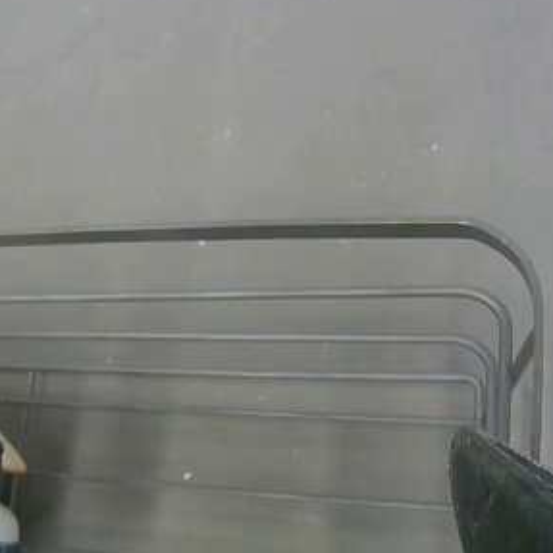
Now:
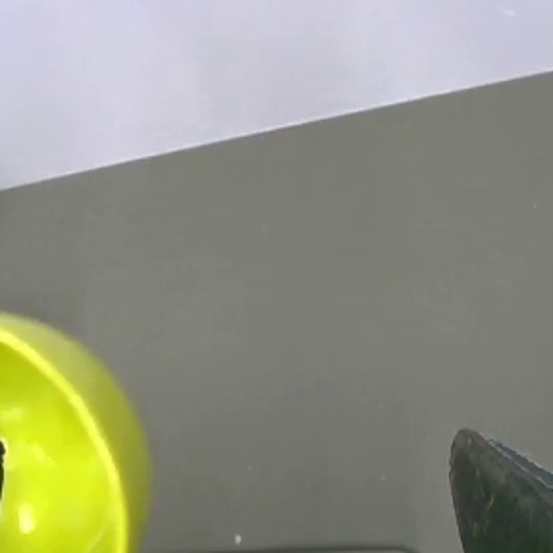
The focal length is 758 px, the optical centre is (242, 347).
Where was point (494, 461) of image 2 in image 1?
on the gripper
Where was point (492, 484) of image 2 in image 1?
on the gripper
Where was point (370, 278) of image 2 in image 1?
out of view
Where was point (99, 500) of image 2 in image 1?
out of view
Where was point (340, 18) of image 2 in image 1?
out of view
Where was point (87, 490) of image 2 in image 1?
out of view
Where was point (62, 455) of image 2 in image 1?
out of view
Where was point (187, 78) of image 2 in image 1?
out of view
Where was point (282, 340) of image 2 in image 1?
out of view
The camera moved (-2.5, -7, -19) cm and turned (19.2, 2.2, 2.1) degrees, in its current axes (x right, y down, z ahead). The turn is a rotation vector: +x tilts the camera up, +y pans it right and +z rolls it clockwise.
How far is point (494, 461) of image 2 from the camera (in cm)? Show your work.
Match in image 1: it moves with the camera, so can't triangulate
Depth ≈ 12.6 cm
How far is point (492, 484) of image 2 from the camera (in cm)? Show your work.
Match in image 1: it moves with the camera, so can't triangulate
Depth ≈ 12.6 cm
